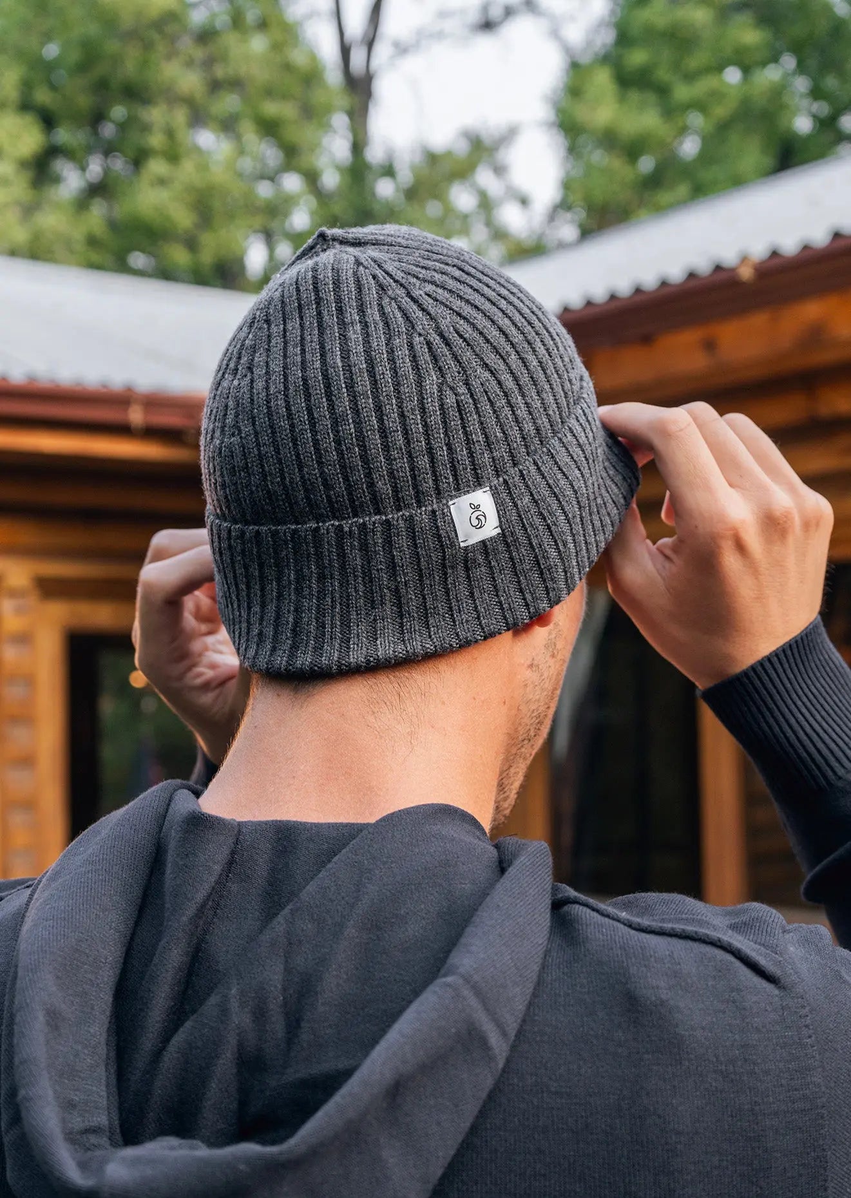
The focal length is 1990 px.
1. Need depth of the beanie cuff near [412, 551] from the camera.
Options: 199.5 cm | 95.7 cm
95.7 cm
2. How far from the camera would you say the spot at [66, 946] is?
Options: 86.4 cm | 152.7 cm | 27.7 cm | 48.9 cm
86.4 cm
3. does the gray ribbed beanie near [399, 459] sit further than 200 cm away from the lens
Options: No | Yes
No
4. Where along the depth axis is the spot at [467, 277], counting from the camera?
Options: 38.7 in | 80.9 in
38.7 in
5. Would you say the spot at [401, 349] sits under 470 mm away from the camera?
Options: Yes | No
No
